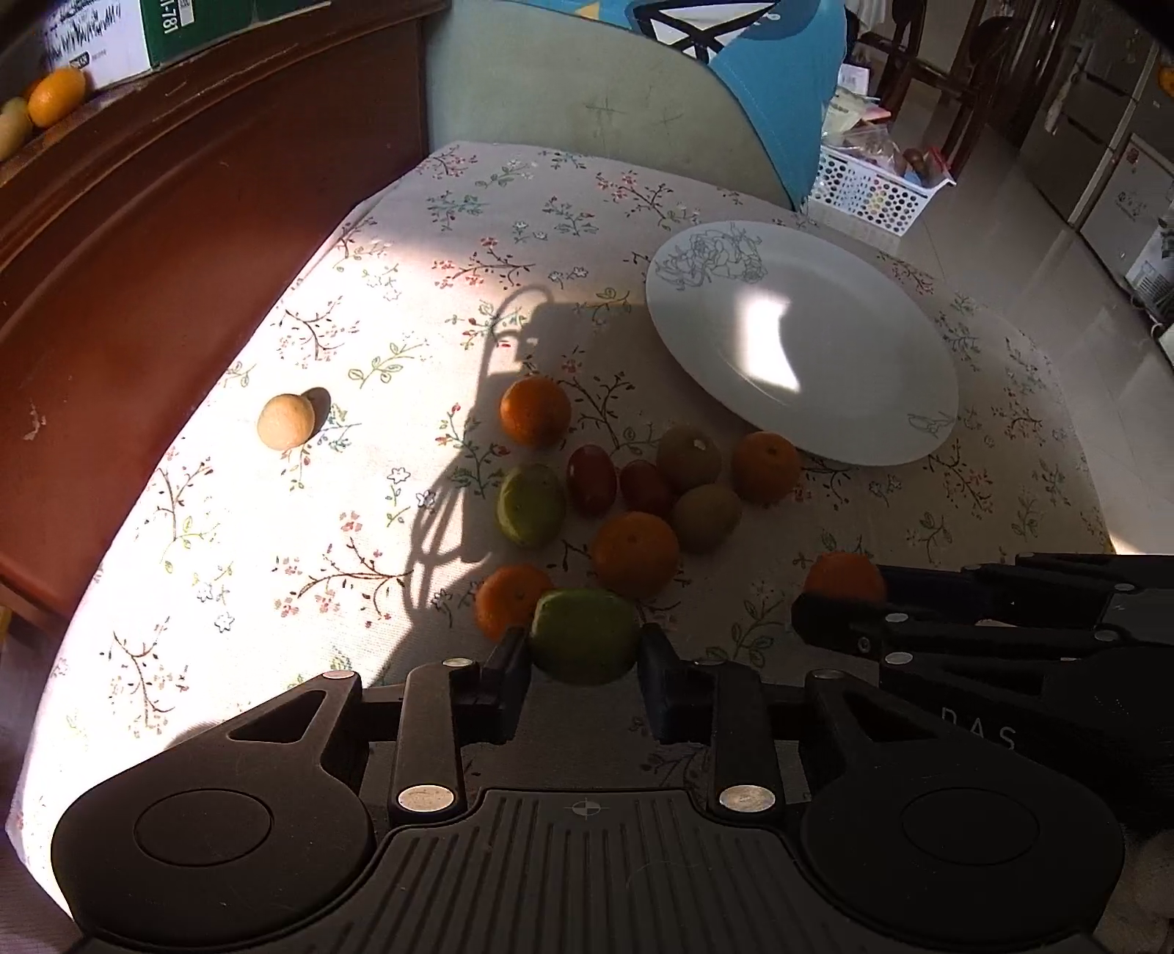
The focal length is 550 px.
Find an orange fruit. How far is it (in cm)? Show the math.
Location: (633, 548)
Edge pixels: (595, 535), (676, 573)
Span in the image = √((676 − 595)² + (573 − 535)²) = 89 px
Actual span ≈ 3.4 cm
Distance from the camera = focal length × actual span / span in the image = 550 × 3.4 / 89 = 21.0 cm
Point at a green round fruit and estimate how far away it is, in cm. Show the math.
Location: (585, 634)
Edge pixels: (584, 589), (584, 685)
Span in the image = 685 − 589 = 96 px
Actual span ≈ 2.6 cm
Distance from the camera = focal length × actual span / span in the image = 550 × 2.6 / 96 = 14.9 cm
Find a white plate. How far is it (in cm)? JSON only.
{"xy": [817, 349], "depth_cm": 29.8}
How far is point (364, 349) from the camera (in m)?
0.269
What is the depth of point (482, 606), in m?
0.193
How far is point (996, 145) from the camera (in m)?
2.221
